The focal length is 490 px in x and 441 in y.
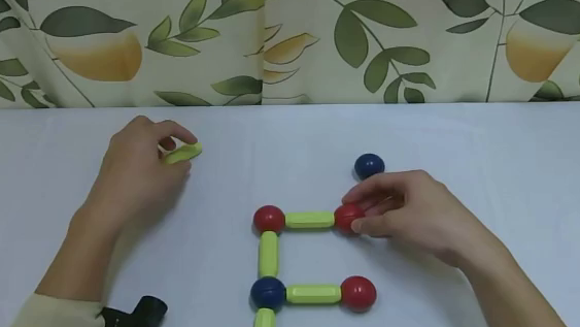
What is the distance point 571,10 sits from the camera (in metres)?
0.534

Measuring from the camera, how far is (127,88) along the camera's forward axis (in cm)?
61.9

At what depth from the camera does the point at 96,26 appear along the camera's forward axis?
521 mm

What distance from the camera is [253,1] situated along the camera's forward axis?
1.739ft

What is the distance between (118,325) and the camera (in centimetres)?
44.2

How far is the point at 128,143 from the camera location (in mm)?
493

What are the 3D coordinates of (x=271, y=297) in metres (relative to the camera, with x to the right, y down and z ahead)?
(-0.018, 0.138, 0.482)

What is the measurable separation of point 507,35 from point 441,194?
0.263 m

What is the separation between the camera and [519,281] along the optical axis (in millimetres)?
406

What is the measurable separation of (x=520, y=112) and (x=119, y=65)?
0.516 meters

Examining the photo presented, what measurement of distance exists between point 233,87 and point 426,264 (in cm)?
32.9

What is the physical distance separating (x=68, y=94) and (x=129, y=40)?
0.143 metres

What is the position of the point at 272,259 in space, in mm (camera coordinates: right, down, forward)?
(-19, 105, 504)

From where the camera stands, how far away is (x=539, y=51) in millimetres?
587

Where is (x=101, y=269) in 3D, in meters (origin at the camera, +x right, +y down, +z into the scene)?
(-0.165, 0.101, 0.434)

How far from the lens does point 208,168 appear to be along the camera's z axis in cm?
59.4
